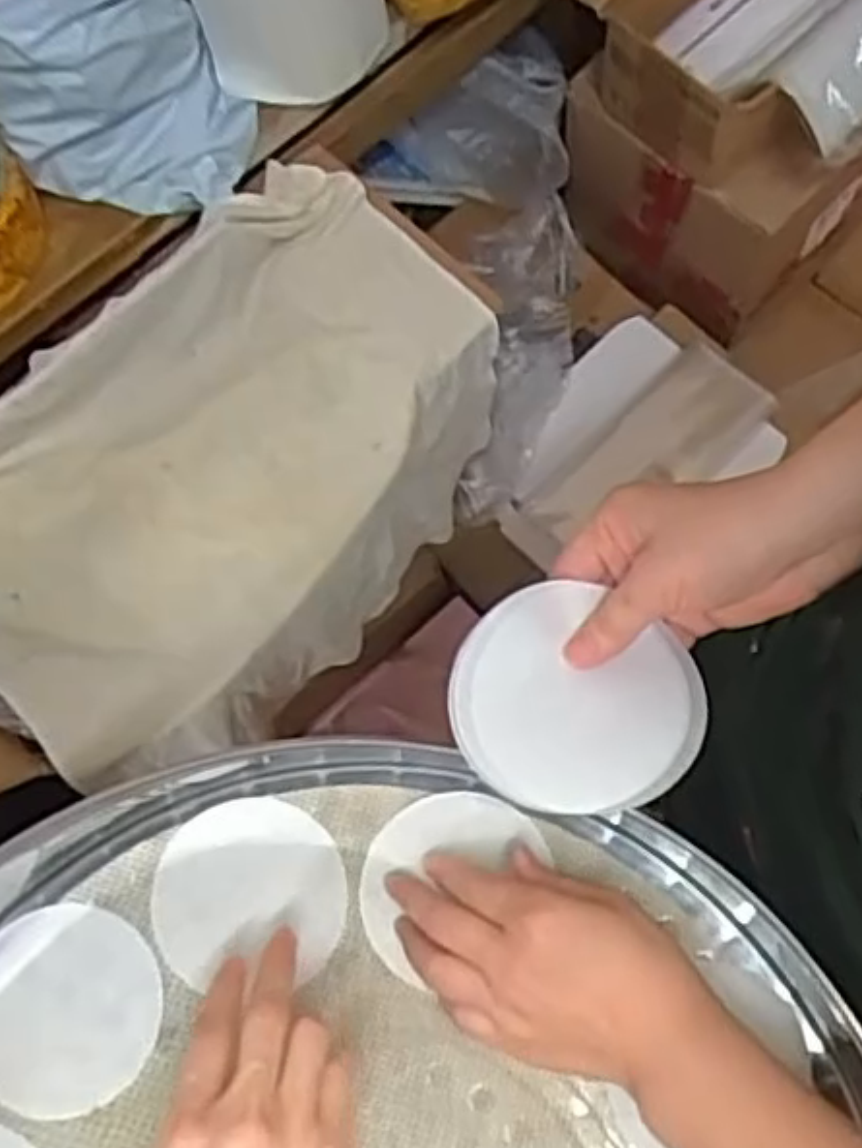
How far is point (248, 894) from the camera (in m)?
0.564
